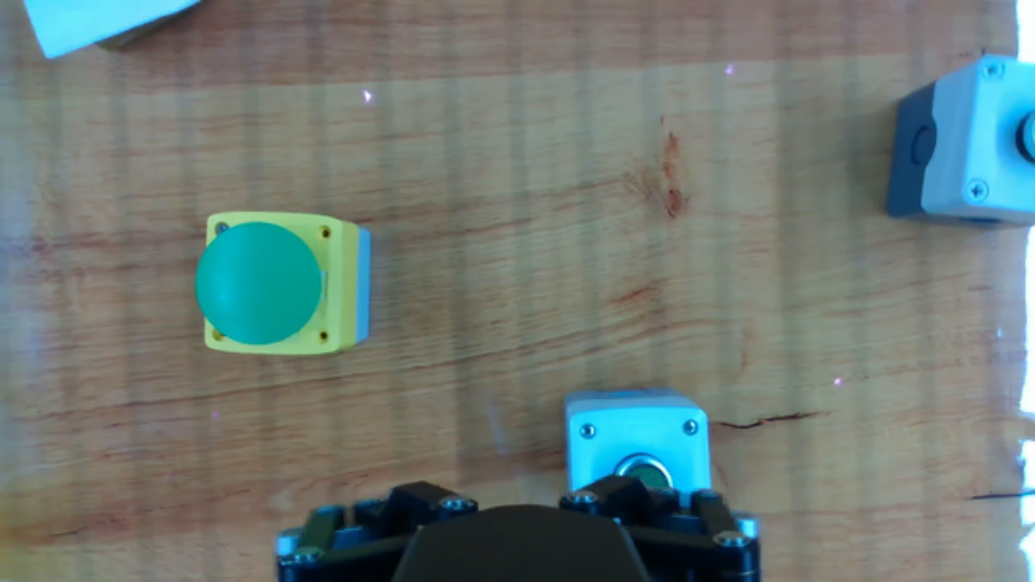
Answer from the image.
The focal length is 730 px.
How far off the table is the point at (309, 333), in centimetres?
7 cm
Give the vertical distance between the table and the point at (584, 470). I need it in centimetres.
7 cm
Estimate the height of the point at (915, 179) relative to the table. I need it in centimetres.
3 cm
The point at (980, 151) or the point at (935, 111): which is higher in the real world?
the point at (980, 151)
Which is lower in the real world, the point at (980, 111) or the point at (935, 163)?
the point at (935, 163)
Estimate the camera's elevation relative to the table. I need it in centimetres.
45 cm
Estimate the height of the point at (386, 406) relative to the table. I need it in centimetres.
0 cm
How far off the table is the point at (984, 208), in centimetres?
8 cm
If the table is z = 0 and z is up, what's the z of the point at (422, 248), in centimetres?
0 cm
